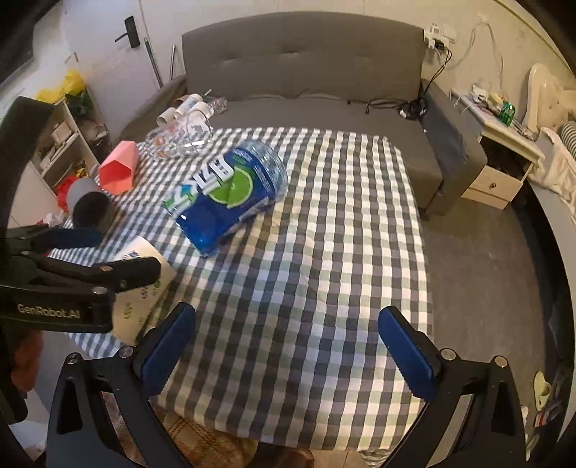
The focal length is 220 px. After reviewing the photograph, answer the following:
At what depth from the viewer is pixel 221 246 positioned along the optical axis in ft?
0.710

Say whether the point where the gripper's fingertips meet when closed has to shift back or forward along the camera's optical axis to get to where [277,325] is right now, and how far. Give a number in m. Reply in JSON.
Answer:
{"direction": "forward", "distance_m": 0.041}

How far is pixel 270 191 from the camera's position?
20.2cm

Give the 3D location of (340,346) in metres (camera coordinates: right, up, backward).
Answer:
(0.041, -0.082, -0.158)

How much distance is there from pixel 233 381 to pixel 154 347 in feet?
0.353

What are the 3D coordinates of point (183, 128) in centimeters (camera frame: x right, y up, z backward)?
(-15.2, 16.5, -26.7)

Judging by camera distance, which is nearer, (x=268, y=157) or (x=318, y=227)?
(x=268, y=157)

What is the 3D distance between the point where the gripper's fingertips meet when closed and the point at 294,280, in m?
0.061

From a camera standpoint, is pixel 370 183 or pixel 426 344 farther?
pixel 370 183

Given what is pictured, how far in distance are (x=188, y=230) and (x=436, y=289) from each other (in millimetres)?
812

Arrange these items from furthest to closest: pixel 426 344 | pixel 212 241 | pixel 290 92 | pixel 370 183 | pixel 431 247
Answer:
1. pixel 290 92
2. pixel 431 247
3. pixel 370 183
4. pixel 212 241
5. pixel 426 344

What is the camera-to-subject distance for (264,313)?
0.581 feet

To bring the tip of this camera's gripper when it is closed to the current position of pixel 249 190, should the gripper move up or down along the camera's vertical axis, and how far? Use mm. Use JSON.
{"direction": "up", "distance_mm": 81}

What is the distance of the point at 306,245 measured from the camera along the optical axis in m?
0.209

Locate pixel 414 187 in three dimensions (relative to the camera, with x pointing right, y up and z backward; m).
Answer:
(0.417, 0.182, -0.634)

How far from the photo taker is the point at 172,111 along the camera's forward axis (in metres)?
0.839

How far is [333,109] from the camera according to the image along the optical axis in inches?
30.60

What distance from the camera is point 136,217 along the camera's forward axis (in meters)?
0.253

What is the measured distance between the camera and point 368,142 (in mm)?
293

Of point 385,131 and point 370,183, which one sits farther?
point 385,131

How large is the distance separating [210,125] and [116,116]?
4.377 ft

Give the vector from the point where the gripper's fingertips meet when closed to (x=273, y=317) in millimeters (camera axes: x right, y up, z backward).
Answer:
(-13, -25, -45)

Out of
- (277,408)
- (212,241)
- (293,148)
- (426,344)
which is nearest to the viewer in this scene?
(426,344)

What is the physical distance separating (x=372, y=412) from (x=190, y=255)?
8.71 inches

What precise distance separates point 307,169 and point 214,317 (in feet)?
0.664

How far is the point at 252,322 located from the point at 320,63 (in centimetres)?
102.4

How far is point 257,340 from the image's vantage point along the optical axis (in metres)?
0.165
